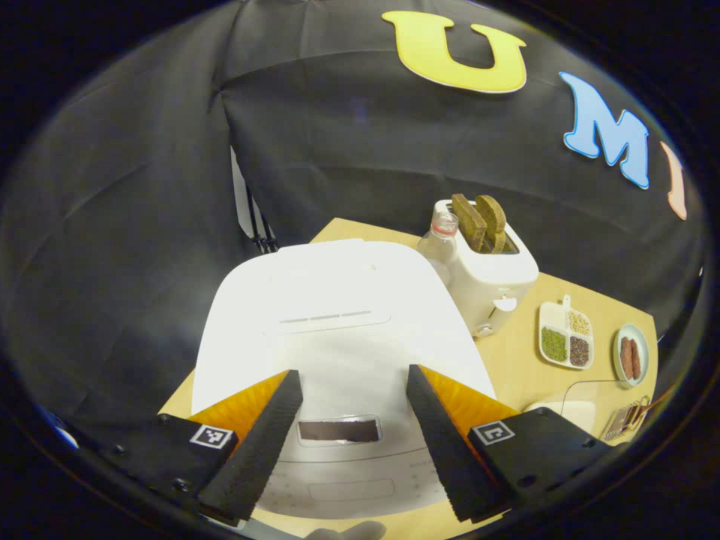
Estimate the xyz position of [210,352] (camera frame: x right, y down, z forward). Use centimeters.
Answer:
(-13.3, 8.3, 17.2)

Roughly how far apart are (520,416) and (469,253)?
0.26 metres

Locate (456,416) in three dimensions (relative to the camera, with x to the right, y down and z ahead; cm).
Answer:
(4.5, 7.5, 8.3)

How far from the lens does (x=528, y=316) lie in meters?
0.41

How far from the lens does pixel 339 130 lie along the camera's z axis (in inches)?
16.12

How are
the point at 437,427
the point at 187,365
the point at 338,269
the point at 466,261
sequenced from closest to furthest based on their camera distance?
the point at 437,427
the point at 338,269
the point at 466,261
the point at 187,365

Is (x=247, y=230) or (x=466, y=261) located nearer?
(x=466, y=261)

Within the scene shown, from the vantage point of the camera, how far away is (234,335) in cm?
19.2

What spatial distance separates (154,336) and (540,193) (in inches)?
40.34

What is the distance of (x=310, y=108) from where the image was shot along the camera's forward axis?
1.257 ft

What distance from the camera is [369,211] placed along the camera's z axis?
0.52m

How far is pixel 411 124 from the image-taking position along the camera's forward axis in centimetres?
36.4

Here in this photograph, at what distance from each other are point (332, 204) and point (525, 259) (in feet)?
1.39

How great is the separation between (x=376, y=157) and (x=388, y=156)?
0.02m

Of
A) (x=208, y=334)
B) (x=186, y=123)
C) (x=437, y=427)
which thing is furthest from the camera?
(x=186, y=123)

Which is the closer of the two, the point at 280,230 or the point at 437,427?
the point at 437,427

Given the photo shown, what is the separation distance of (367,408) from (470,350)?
9.5cm

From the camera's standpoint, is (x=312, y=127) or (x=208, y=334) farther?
(x=312, y=127)

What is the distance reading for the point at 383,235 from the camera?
0.54m

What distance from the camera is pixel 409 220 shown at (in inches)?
20.06

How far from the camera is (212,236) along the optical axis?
0.61 m

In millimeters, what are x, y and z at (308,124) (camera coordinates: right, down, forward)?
(-105, -350, 412)

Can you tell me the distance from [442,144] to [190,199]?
622mm
